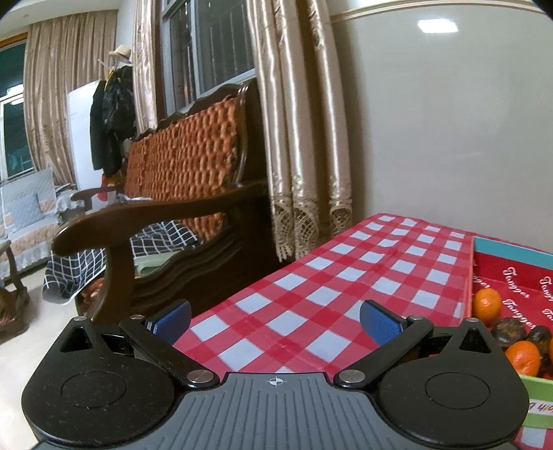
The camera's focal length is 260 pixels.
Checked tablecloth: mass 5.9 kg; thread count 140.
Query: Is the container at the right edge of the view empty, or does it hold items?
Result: It holds items
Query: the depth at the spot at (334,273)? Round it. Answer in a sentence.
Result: I'd say 35cm.
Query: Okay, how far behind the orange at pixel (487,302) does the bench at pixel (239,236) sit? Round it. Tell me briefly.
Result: by 55cm
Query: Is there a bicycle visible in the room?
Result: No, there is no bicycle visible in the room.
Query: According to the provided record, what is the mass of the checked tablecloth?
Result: The mass of the checked tablecloth is 5.9 kg.
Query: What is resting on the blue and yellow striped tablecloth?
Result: The tablecloth is red and white checked; a container of round items rests on it
